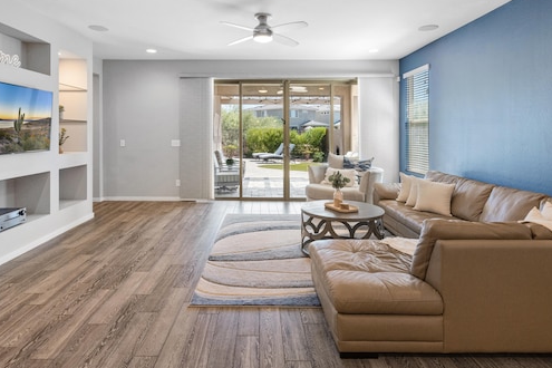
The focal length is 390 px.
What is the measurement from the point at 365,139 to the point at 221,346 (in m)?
5.79

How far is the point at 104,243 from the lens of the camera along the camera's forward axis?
459 cm

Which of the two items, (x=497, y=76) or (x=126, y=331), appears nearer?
(x=126, y=331)

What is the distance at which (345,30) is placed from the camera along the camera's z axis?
5.32 meters

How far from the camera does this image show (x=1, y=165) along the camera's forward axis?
386 cm

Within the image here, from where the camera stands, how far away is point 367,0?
13.6 ft

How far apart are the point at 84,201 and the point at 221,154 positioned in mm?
2840

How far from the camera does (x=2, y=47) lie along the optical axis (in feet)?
13.9

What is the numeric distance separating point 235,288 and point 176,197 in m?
4.68

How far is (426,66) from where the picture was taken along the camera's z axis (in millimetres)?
6199

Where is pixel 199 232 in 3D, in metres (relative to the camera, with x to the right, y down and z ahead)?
(-1.01, 0.63, 5.15)

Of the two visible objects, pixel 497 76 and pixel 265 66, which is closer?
pixel 497 76

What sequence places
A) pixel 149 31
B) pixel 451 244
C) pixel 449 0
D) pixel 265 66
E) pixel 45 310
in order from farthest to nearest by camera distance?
pixel 265 66
pixel 149 31
pixel 449 0
pixel 45 310
pixel 451 244

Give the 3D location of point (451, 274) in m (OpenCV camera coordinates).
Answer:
(0.95, 0.49, 2.21)

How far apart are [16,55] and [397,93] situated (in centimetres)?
615

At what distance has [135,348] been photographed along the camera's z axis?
2344 mm

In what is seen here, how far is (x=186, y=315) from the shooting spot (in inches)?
110

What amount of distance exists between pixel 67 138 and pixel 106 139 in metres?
1.85

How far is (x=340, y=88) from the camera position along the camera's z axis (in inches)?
304

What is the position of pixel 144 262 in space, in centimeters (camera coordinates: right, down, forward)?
(-132, 78, 392)

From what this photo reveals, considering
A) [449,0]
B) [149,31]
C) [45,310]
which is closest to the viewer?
[45,310]

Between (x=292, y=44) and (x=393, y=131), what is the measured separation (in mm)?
3172

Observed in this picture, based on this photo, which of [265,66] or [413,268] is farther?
[265,66]
